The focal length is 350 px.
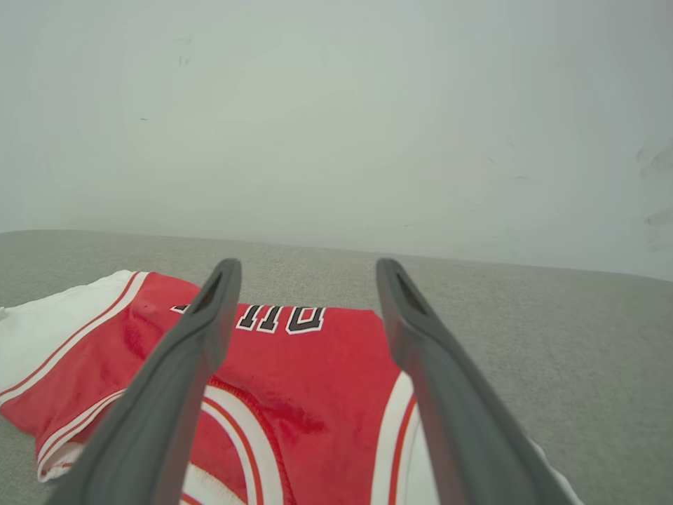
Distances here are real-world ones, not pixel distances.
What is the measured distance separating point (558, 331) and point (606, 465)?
12.7 centimetres

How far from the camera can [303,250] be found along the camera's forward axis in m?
0.468

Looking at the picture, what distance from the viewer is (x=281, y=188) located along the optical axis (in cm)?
60.6

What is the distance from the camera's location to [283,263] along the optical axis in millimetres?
419

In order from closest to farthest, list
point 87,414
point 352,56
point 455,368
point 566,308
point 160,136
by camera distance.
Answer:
point 455,368
point 87,414
point 566,308
point 352,56
point 160,136

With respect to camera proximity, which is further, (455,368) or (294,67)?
(294,67)

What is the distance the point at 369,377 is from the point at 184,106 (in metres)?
0.565

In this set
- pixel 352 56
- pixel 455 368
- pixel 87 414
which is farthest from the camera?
pixel 352 56

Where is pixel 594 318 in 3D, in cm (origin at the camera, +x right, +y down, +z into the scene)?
(24.3, 6.2, 33.7)

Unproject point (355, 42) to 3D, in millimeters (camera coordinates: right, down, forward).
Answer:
(28, -306, 493)

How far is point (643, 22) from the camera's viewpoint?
43.5 cm

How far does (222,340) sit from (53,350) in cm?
27.6

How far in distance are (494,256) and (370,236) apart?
209mm

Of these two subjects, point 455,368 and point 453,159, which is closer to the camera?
point 455,368

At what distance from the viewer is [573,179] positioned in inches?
20.78

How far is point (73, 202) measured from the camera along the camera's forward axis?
0.698 m

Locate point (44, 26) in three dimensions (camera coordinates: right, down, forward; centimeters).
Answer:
(-52.8, -41.2, 54.4)

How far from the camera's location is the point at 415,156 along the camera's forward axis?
0.549 m

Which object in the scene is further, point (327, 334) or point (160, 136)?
point (160, 136)

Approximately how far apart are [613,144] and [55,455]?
2.301ft

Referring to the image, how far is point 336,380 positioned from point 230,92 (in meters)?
0.512

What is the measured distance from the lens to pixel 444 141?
1.748 ft

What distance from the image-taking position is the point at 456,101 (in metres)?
0.507
